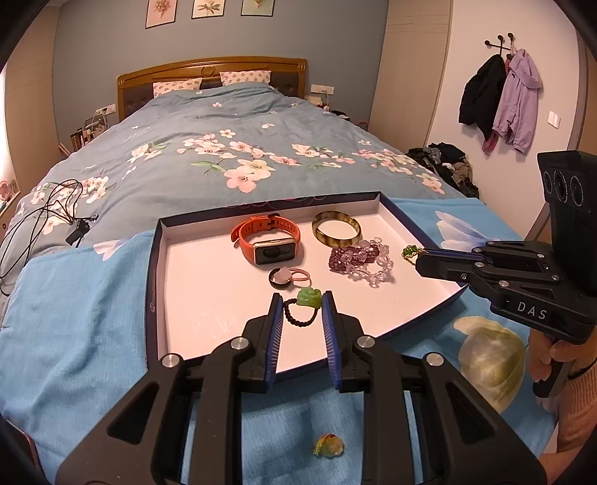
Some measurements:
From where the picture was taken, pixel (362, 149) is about 90.1cm away.
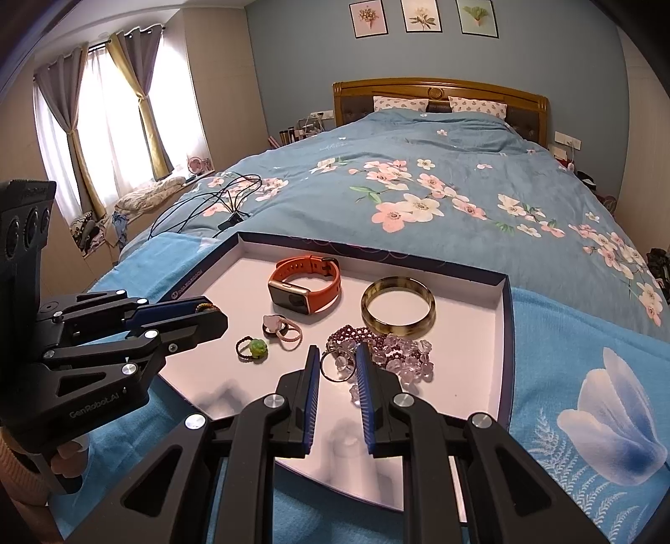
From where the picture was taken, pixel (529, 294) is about 18.8cm away.
